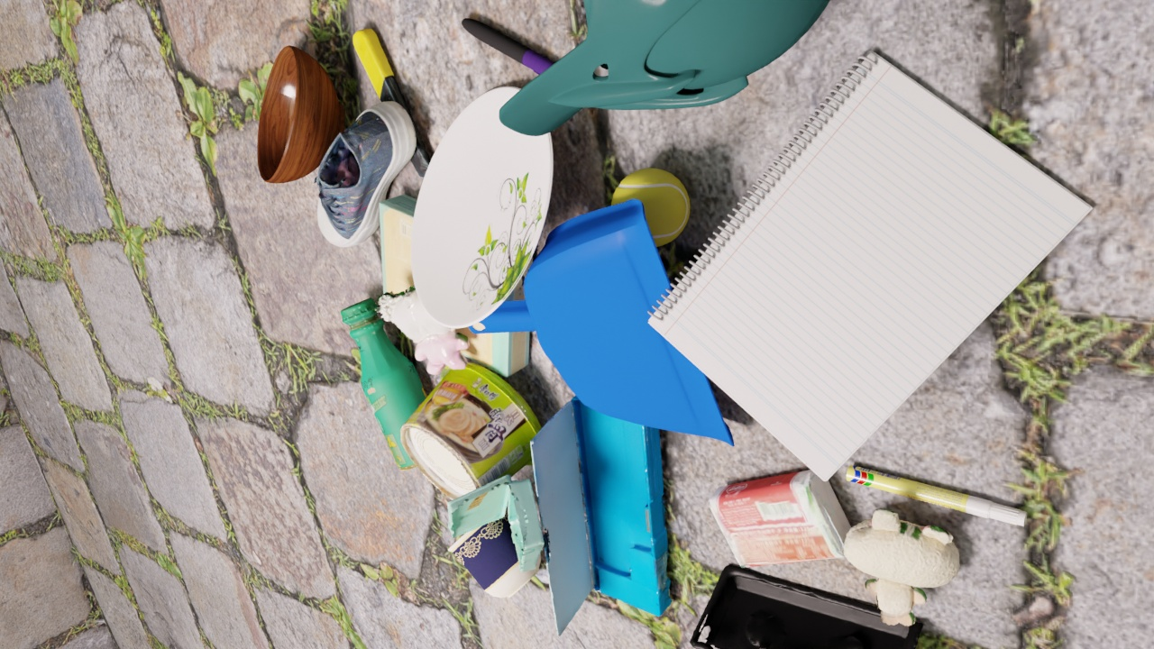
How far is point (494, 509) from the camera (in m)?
0.819
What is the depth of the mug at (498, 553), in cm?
99.8
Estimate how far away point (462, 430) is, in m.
0.850
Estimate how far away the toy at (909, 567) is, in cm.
66.6
